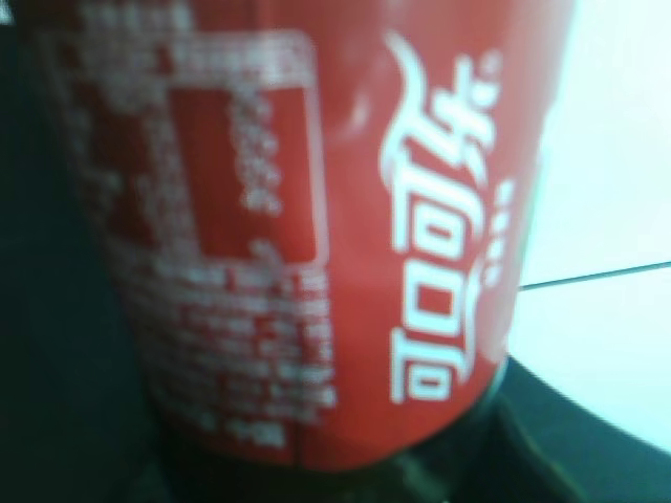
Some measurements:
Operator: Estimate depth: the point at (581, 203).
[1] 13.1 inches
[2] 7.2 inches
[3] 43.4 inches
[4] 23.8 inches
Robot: [1]
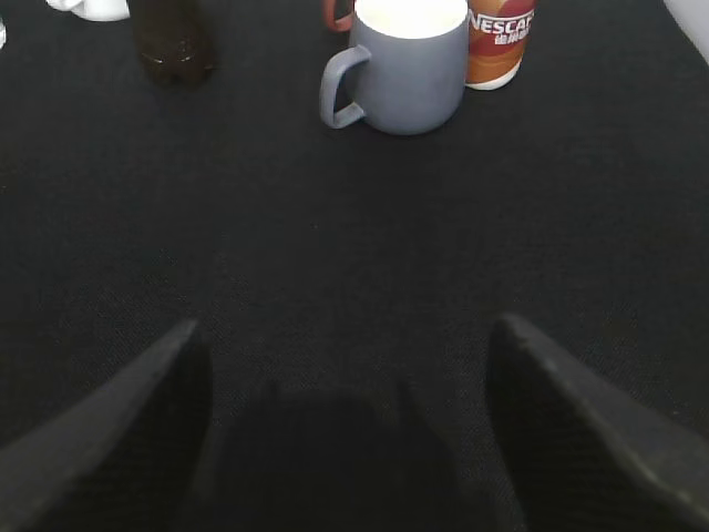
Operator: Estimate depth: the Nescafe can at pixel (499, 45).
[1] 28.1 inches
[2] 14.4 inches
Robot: [2]
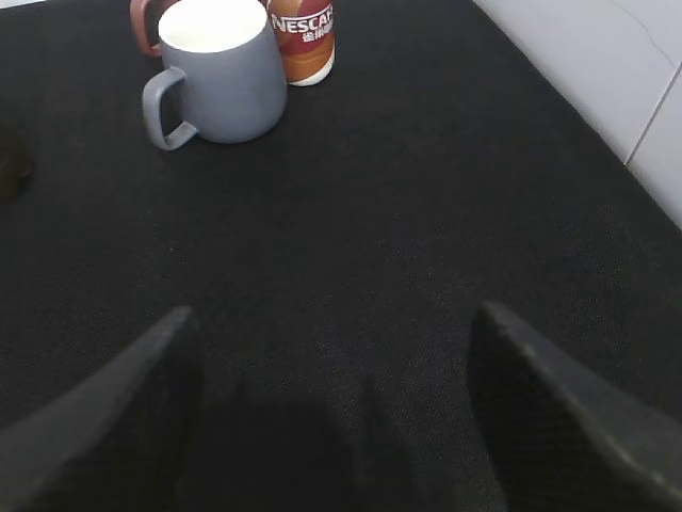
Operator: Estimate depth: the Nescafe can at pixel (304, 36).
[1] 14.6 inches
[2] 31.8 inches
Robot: [1]
